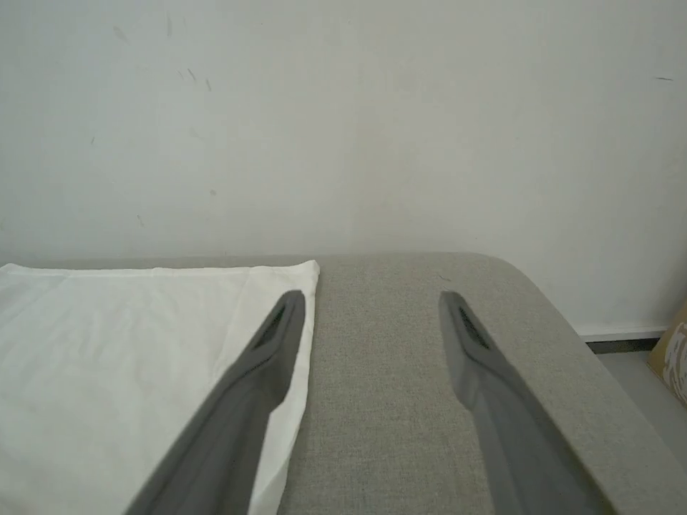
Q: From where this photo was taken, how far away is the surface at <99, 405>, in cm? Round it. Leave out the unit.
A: 27
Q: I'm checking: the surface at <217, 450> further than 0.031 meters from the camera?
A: Yes
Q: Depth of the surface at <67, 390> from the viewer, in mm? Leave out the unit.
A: 282
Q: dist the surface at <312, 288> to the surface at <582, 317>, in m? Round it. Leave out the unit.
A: 0.64
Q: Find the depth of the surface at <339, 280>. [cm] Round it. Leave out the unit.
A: 42
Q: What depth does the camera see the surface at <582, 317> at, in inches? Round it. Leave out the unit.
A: 28
